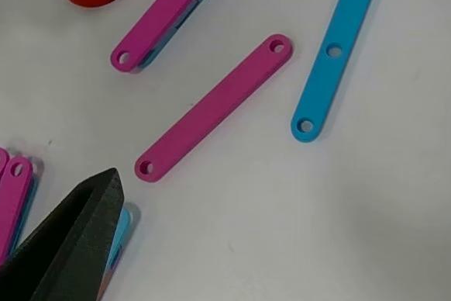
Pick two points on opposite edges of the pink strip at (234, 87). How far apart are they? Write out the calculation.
True size: about 12.8 cm
Opposite edges: (139, 177), (288, 38)
Apparent size = sqrt((288 - 139)^2 + (177 - 38)^2) = 204 px
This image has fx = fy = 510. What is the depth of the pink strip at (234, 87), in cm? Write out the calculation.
Depth = focal length * true size / apparent size = 510 * 12.8 / 204 = 32.0 cm
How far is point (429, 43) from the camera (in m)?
0.303
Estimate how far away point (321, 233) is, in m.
0.293
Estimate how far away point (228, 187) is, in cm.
31.1
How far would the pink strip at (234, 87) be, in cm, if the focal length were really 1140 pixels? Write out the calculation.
Depth = focal length * true size / apparent size = 1140 * 12.8 / 204 = 71.5 cm
